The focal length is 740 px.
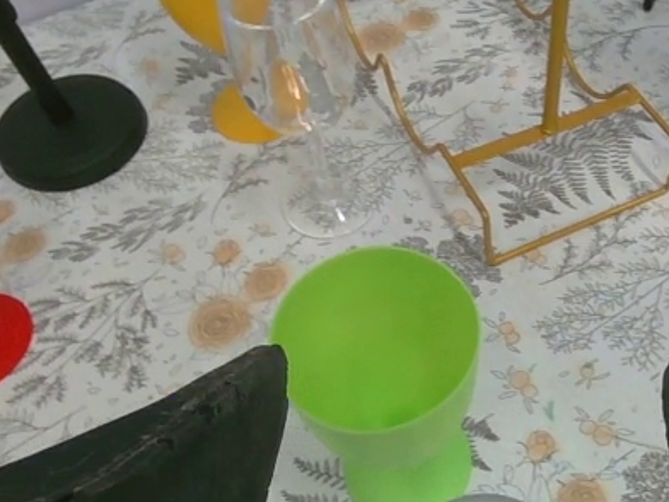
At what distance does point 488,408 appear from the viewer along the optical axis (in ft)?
1.429

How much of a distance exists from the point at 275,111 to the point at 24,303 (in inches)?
9.17

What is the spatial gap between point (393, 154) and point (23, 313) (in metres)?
0.273

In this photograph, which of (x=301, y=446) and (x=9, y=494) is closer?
(x=9, y=494)

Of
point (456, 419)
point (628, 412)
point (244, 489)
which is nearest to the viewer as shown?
point (244, 489)

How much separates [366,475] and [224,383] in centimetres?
31.7

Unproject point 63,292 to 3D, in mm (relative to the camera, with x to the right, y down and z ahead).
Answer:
(-177, 29, 534)

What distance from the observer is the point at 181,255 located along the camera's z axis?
1.760 ft

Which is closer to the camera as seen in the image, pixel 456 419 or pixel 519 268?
pixel 456 419

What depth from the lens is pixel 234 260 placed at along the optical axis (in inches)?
20.74

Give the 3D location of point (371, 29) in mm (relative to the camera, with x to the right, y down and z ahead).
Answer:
(34, -190, 643)

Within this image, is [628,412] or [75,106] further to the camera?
[75,106]

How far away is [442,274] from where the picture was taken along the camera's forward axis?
30.5 cm

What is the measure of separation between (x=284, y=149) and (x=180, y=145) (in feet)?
0.263

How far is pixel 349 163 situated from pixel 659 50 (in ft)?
0.920

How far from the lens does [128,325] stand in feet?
1.679

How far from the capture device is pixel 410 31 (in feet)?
2.083

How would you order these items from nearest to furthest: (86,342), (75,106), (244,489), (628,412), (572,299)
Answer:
(244,489) < (628,412) < (572,299) < (86,342) < (75,106)

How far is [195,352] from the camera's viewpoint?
19.35 inches

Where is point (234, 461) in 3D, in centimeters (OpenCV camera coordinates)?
(-1.5, 3.4, 12.3)

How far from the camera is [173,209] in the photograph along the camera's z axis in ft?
1.841

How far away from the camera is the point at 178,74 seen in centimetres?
64.2

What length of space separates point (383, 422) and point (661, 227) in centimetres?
25.4
